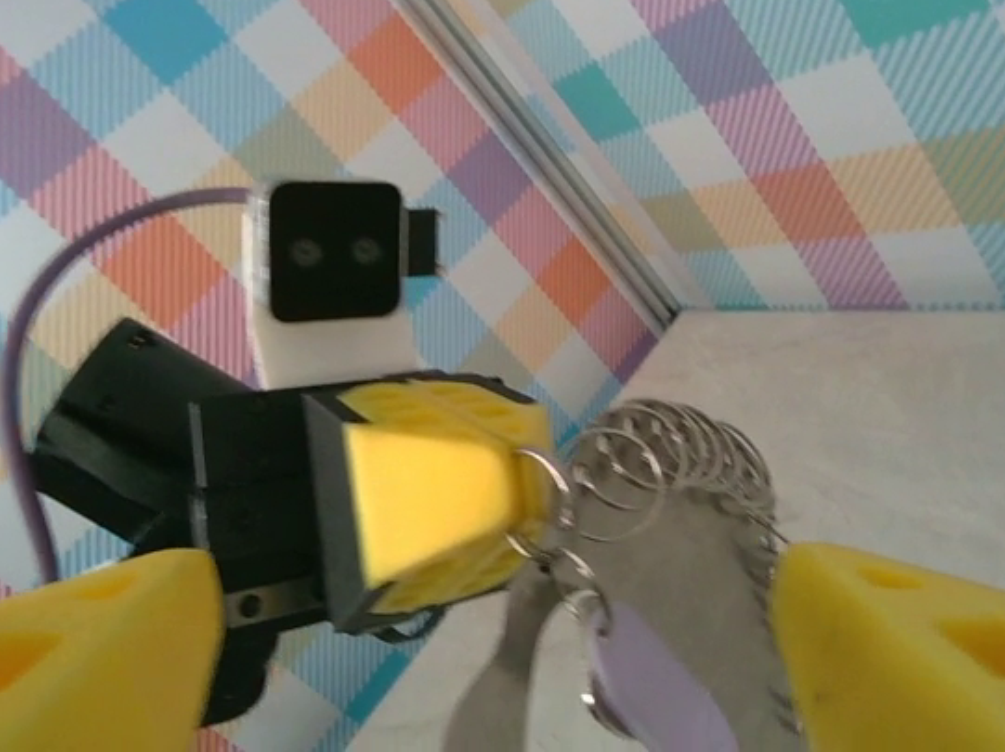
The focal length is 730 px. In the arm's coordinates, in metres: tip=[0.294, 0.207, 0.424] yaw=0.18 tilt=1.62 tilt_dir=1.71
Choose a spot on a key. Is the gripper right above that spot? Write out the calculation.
Key: pixel (645, 697)
Spot straight below the gripper: below the image
Error right in the image ≈ -0.009 m
Error up in the image ≈ 0.027 m
Image right, in the arm's axes = (cos(yaw), sin(yaw)) = (cos(0.18), sin(0.18)) = (0.984, 0.179)
Image up, in the arm's axes = (-sin(yaw), cos(yaw)) = (-0.179, 0.984)
Move = error right * image right + error up * image up = -0.009 * (0.984, 0.179) + 0.027 * (-0.179, 0.984) = (-0.014, 0.025) m
Target = tip + move = (0.294, 0.207) + (-0.014, 0.025) = (0.280, 0.232) m
Distance to move = sqrt((-0.014)^2 + 0.025^2) = 0.029 m
Lined up (within 0.02 m)? 0.029 >= 0.02, so no
